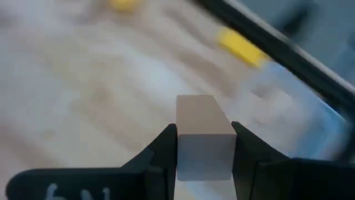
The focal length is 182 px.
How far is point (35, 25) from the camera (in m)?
0.29
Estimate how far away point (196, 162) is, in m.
0.09
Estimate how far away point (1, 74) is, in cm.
28.0
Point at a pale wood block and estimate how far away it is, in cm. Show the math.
Pixel: (202, 123)
Edges: (177, 137), (235, 137)
Apparent size = 235 - 177 = 58 px
Real size ~ 2.8 cm
Depth = focal length * real size / apparent size = 182 * 2.8 / 58 = 8.8 cm
